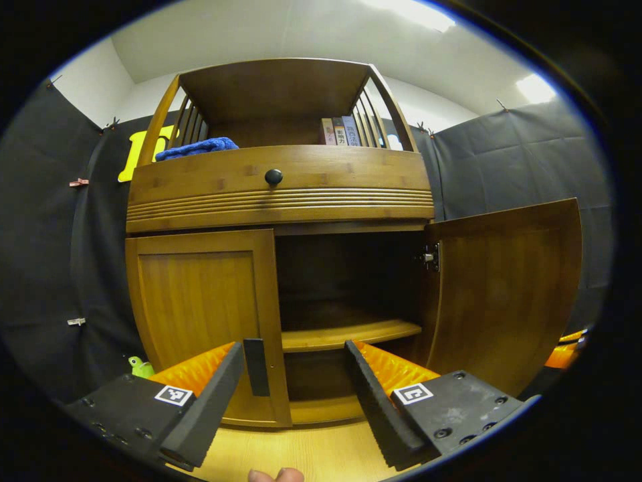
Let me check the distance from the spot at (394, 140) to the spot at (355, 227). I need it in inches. 36.0
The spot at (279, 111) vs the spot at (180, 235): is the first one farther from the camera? yep
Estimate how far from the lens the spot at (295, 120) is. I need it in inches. 28.1
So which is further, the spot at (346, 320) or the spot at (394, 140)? spot at (394, 140)
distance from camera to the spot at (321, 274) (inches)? 26.6
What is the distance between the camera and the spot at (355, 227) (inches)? 13.2
